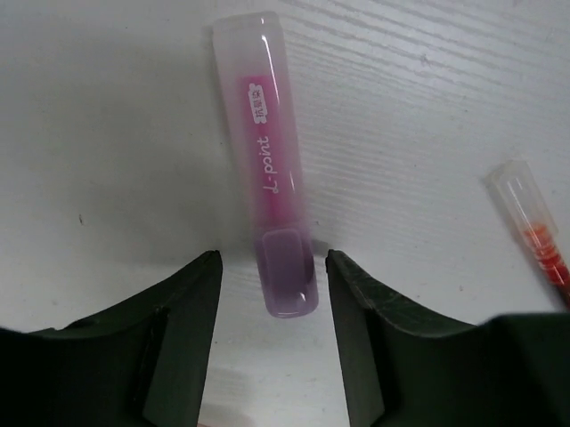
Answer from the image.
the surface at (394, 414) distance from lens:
6.7 cm
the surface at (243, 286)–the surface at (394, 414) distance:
9.8 cm
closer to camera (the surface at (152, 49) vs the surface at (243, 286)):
the surface at (152, 49)
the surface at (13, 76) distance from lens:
11.7 cm
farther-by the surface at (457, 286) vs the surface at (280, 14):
4.9 cm
